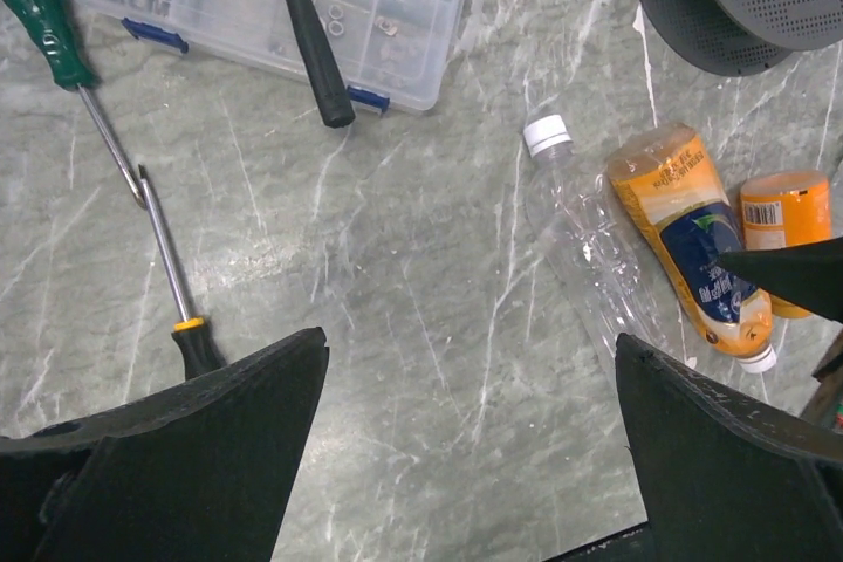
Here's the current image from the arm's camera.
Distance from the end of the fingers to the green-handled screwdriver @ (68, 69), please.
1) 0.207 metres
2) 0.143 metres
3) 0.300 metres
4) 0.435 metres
3
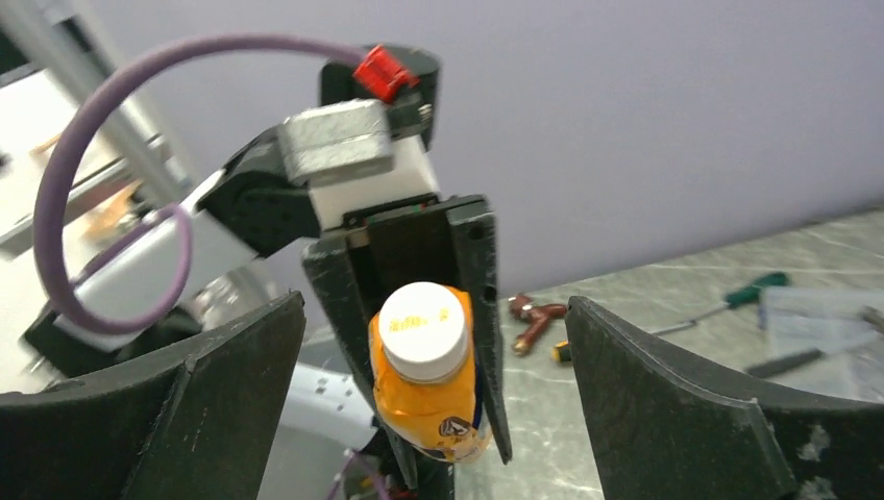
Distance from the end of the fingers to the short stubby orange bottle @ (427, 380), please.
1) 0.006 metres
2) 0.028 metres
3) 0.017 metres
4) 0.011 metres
2
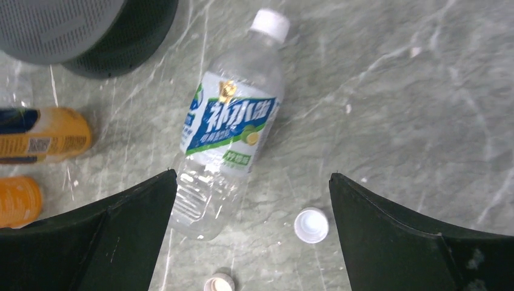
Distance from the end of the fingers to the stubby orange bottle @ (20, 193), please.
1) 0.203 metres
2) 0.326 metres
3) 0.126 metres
2
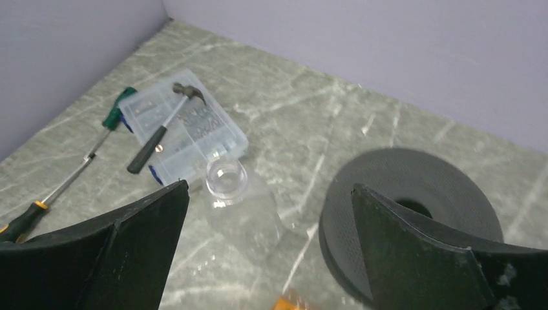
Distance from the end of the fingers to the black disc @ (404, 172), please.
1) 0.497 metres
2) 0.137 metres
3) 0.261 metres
3
